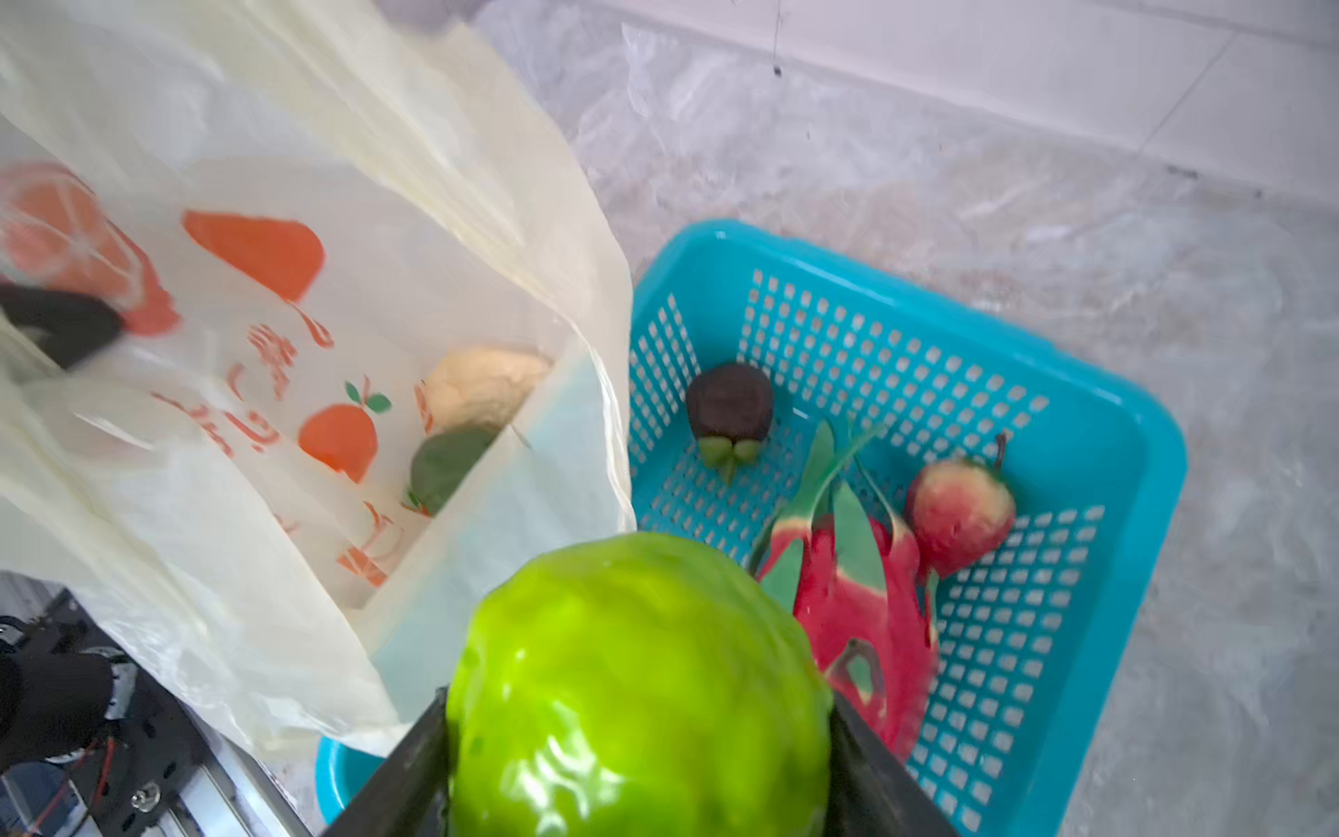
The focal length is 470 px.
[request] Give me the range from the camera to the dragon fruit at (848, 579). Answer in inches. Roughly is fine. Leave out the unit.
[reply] 8
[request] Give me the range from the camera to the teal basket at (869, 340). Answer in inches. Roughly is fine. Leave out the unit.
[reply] 10
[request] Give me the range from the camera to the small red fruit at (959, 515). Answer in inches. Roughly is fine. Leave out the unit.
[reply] 10
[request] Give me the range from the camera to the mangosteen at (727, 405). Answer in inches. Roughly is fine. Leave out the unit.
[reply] 12
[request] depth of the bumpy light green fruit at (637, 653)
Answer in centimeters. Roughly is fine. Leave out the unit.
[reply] 7
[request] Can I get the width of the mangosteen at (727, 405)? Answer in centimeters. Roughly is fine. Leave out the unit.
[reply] 5
